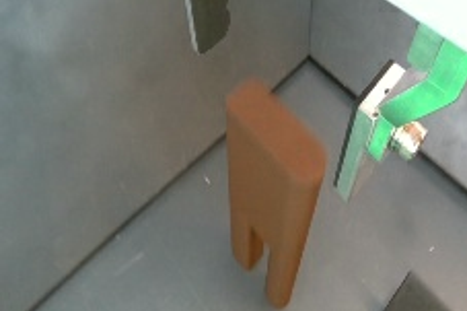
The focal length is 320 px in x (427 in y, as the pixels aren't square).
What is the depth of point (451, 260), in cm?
30.4
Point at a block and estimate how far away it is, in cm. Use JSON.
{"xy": [276, 167], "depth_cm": 16.4}
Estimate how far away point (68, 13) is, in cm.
26.9
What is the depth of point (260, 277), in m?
0.292
